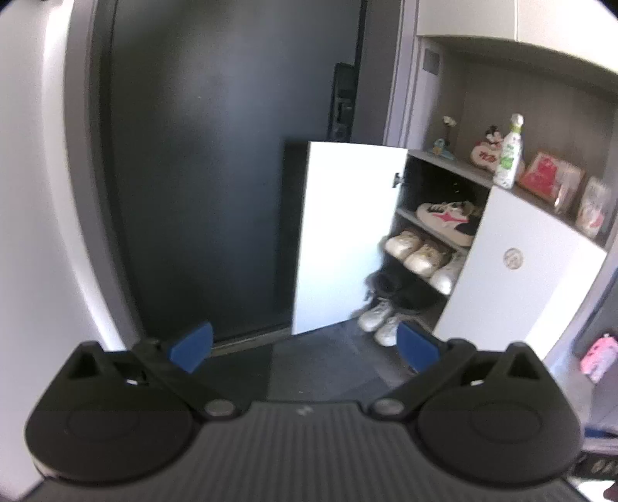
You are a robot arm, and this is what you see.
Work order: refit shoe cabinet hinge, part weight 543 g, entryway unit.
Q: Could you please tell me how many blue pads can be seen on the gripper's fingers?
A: Two blue pads
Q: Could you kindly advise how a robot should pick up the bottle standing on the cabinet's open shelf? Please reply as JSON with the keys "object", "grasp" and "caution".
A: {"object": "bottle", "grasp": "close the fingers gently around the sides of its body and lift straight up", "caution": "keep it upright and avoid knocking the items beside it"}
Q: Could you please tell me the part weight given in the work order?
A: The part weight given is 543 g.
Q: The white-and-green bottle @ x=510, y=155 and the spot at pixel x=385, y=182: which of them is farther from the lens?
A: the spot at pixel x=385, y=182
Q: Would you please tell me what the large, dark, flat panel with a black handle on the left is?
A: A door
